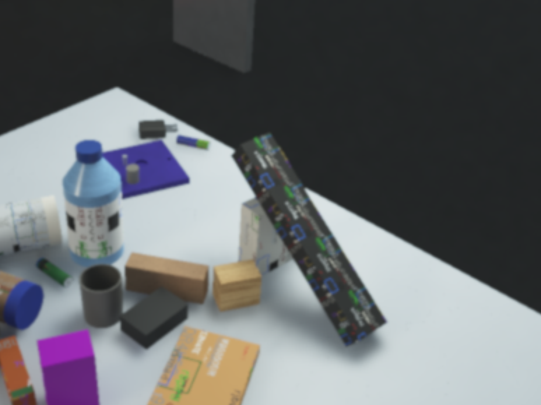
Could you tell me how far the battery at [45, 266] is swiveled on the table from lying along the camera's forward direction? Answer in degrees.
55°
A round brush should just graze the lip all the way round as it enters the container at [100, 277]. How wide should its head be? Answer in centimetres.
4.1 centimetres
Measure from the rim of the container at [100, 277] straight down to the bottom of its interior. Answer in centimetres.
4.6 centimetres
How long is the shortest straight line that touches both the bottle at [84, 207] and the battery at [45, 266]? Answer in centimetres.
2.5 centimetres
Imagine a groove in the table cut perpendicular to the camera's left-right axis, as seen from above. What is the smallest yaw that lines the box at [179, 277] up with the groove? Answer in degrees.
83°
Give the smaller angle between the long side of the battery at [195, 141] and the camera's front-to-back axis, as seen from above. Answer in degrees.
76°
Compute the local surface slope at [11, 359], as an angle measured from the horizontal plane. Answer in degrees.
0°
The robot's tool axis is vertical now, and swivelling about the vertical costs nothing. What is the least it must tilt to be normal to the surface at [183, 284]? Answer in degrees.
89°
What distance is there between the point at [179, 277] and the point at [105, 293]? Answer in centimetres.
8.8 centimetres
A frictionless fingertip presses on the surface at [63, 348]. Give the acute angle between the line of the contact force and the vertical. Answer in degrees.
0°
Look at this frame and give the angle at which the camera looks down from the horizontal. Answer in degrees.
36°
